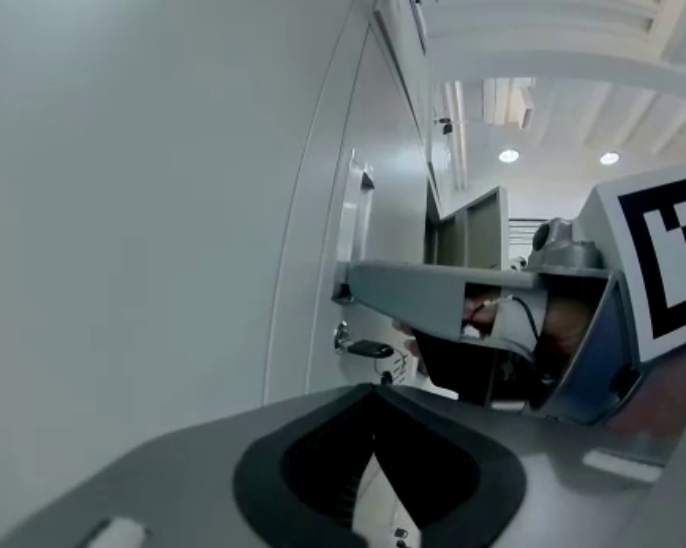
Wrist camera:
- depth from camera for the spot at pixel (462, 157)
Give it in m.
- 5.119 m
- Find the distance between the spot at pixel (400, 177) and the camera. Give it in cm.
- 25.9 cm
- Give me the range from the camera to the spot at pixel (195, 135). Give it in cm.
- 6.6 cm
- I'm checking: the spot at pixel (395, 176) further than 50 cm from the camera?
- no
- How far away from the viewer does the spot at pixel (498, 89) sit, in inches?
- 128.9 in
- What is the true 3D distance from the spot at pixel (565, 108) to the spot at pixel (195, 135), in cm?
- 620.8 cm
